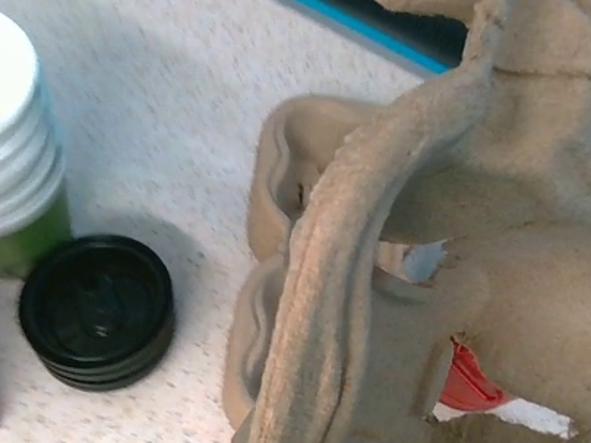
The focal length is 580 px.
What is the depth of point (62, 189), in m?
0.326
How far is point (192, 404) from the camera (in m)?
0.374
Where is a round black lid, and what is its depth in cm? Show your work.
Pixel: (95, 301)
Endpoints: (19, 312), (173, 312)
Apparent size = 173 - 19 = 154 px
Real size ~ 8.7 cm
Depth = focal length * real size / apparent size = 580 * 8.7 / 154 = 32.8 cm
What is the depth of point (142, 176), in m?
0.435
